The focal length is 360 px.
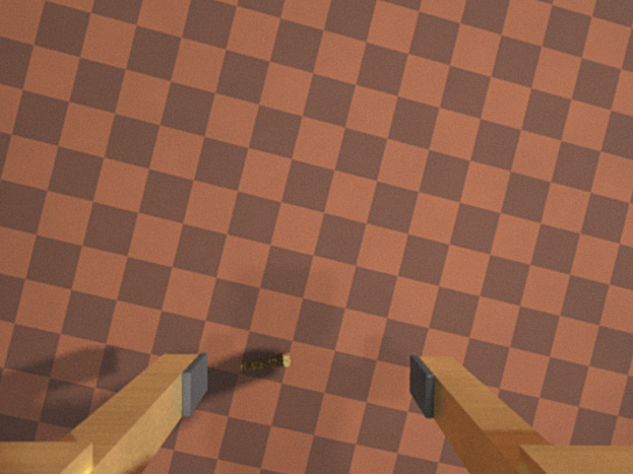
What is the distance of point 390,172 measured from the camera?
0.641 feet

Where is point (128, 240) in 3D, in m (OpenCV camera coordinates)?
(-0.099, 0.002, 0.189)

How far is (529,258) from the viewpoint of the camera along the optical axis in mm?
200

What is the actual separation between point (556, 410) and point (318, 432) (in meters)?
0.13

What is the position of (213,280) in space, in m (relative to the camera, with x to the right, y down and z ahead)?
(-0.055, 0.023, 0.191)

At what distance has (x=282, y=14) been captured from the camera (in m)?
0.19

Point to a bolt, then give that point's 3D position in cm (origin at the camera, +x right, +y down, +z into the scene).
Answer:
(267,362), at (-2.6, 6.6, 18.8)

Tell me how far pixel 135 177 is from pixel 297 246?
9.2cm

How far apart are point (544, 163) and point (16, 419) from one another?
31.4 centimetres

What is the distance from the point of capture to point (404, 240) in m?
0.20

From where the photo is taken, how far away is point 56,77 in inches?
7.34

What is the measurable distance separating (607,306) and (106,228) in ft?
0.91

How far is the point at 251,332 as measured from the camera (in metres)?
0.19

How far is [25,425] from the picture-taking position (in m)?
0.19

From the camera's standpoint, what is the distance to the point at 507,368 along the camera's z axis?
199 mm
